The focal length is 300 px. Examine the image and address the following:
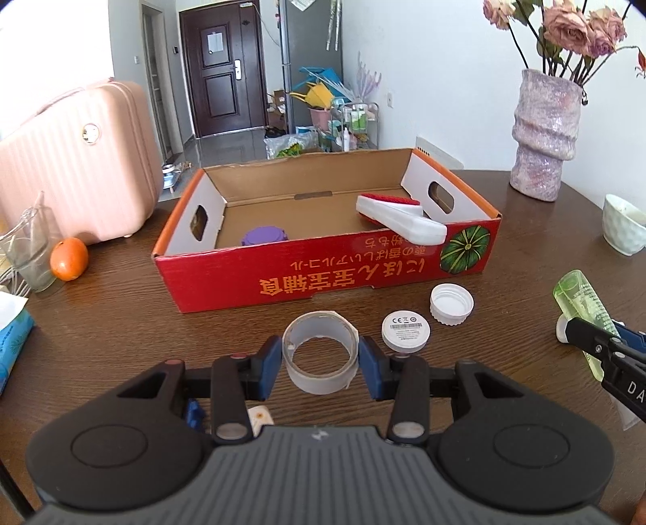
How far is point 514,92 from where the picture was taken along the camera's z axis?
64.8 cm

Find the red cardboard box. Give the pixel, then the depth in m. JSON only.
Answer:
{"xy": [323, 279], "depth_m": 0.269}

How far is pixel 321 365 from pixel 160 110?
3.787 meters

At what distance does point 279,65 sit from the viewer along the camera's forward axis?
11.907 feet

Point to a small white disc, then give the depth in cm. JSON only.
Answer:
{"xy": [405, 328], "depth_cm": 24.0}

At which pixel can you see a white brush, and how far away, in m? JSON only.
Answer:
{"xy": [400, 218], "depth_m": 0.207}

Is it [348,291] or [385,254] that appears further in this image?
[348,291]

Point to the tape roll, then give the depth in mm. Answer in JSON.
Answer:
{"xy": [320, 352], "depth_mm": 236}

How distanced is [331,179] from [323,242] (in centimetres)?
23.4

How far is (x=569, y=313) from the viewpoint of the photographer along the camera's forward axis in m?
0.166

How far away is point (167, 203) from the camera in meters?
0.483

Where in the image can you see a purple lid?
(265,236)

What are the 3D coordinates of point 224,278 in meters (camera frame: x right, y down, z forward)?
(-0.083, 0.008, 0.251)

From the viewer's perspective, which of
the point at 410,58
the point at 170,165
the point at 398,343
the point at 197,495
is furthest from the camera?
the point at 170,165

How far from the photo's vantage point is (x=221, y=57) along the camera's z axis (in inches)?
133.75

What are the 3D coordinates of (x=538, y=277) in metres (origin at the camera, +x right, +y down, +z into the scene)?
(0.257, 0.010, 0.290)

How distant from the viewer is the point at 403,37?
1188 mm

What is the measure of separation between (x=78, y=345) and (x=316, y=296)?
266 mm

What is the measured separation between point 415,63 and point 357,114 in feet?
1.776

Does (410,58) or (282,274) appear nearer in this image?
(282,274)

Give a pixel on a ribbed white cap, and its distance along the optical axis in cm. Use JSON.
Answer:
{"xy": [451, 304], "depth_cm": 24.9}

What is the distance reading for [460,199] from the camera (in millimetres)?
324

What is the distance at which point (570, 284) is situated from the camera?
0.170 m
